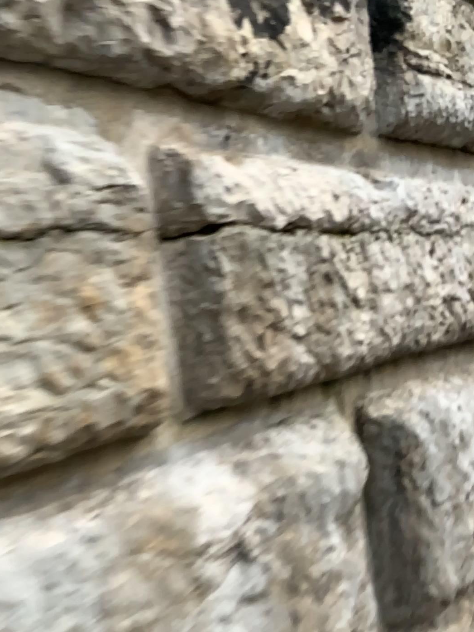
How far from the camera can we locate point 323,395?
4.04ft

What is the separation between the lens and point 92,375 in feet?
2.53

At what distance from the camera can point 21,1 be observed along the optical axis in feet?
2.58

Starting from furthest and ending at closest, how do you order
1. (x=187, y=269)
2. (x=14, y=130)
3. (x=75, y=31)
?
(x=187, y=269) → (x=75, y=31) → (x=14, y=130)

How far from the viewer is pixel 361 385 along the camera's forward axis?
1316 mm

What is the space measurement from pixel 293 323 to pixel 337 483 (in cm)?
27

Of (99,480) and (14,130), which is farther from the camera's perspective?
(99,480)

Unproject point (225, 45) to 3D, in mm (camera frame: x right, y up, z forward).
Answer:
(-16, 371, 1014)

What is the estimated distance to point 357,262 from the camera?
3.94ft

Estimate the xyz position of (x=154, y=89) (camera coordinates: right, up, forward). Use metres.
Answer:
(-0.11, 0.30, 0.98)

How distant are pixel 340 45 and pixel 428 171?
1.43 feet

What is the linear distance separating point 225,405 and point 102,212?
0.35 meters

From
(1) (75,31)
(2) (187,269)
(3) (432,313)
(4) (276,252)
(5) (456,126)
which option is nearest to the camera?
(1) (75,31)

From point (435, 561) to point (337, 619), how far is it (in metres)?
0.30

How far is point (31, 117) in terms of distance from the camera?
831 millimetres

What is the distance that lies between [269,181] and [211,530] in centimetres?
49

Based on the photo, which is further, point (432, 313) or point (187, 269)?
point (432, 313)

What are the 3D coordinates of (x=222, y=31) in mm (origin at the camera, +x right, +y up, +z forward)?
(-20, 386, 1006)

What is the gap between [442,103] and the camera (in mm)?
1491

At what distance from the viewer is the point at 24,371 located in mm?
711

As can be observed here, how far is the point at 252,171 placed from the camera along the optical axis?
1047 mm

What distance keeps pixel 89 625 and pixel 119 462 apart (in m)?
0.20

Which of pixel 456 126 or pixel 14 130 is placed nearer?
pixel 14 130
